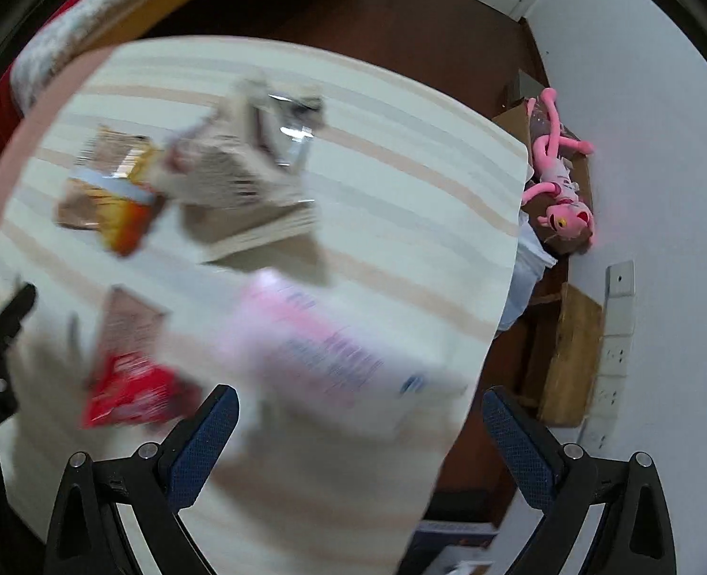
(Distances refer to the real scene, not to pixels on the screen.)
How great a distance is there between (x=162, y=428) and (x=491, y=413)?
17.3cm

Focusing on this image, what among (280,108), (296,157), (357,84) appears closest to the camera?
(280,108)

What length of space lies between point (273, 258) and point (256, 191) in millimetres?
53

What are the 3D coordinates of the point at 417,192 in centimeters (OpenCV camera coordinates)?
(4.2, -6.3, 18.3)

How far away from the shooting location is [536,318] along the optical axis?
1.976 ft

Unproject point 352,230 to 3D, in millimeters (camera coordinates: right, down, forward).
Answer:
(-1, -33, 171)

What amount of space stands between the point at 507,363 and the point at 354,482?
0.621 meters

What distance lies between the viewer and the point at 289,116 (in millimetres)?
159

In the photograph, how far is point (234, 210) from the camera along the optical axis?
0.398 feet

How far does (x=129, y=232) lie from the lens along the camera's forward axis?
5.31 inches

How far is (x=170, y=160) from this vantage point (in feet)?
0.371

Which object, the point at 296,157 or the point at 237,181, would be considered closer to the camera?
the point at 237,181

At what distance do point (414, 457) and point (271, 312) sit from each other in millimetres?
122

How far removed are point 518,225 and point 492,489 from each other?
731 millimetres

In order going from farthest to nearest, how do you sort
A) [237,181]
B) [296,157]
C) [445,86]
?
[445,86] > [296,157] > [237,181]

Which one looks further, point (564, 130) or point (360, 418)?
point (564, 130)

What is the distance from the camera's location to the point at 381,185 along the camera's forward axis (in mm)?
180

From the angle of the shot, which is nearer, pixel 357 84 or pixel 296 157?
pixel 296 157

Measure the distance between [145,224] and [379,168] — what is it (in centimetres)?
15.7

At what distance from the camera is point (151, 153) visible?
0.132 meters

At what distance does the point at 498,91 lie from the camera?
0.857m

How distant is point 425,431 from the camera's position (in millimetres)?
159

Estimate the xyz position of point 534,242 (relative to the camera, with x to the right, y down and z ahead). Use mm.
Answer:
(369, -98, 515)
